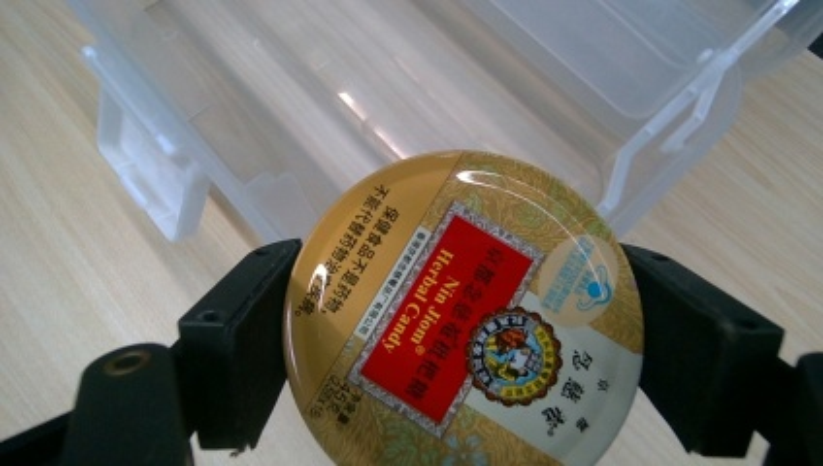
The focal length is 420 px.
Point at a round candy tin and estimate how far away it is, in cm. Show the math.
Location: (464, 317)
Endpoints: (288, 307), (639, 307)
Size in pixels = 639 - 288 = 351 px
True size ≈ 6.6 cm
Depth = focal length * true size / size in pixels = 420 * 6.6 / 351 = 7.9 cm
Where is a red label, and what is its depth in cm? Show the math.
Location: (472, 272)
Endpoints: (400, 396), (495, 238)
Size in pixels = sqrt((495 - 400)^2 + (396 - 238)^2) = 184 px
True size ≈ 3.3 cm
Depth = focal length * true size / size in pixels = 420 * 3.3 / 184 = 7.5 cm
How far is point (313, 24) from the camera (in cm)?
29.5
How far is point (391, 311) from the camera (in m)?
0.08
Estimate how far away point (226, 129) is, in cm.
26.7
